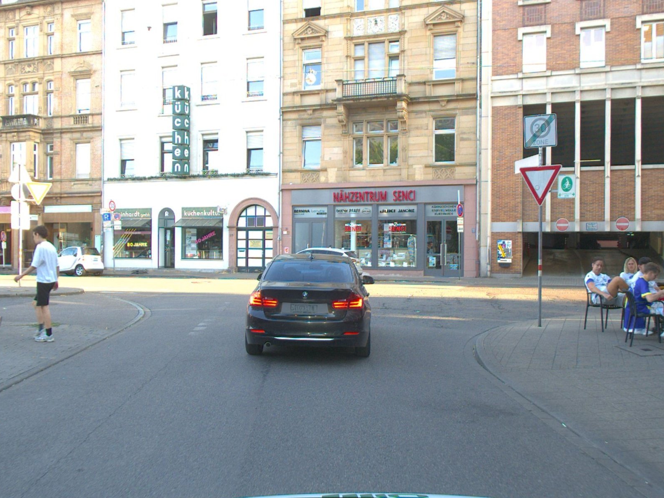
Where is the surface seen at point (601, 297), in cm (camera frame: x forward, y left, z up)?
(1188, -481, -83)

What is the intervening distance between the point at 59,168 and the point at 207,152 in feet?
33.8

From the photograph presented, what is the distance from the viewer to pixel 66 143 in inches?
1641

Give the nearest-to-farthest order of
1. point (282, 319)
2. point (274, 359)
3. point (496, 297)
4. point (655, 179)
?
point (282, 319), point (274, 359), point (496, 297), point (655, 179)

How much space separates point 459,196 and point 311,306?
2340 centimetres

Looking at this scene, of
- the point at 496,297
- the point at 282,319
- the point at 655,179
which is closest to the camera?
the point at 282,319

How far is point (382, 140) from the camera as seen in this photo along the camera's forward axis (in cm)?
4062

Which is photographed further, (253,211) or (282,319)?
(253,211)

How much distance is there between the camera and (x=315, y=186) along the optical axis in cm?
3568

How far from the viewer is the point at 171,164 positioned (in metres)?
39.8

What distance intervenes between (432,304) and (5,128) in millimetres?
34692

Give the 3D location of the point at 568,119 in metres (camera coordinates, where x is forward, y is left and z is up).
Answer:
(36.54, -12.97, 6.75)

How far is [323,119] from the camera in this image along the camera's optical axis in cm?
3578

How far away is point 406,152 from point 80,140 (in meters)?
20.5

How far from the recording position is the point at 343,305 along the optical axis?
8815 mm

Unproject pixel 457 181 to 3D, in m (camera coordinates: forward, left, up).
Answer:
(33.11, -6.23, 3.21)

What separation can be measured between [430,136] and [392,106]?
99.6 inches

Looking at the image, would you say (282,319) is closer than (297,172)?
Yes

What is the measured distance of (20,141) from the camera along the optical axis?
41.6m

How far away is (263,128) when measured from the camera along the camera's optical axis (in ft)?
121

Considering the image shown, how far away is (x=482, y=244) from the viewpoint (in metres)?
32.9

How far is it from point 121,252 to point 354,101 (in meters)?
17.1

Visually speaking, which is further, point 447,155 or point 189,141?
point 447,155
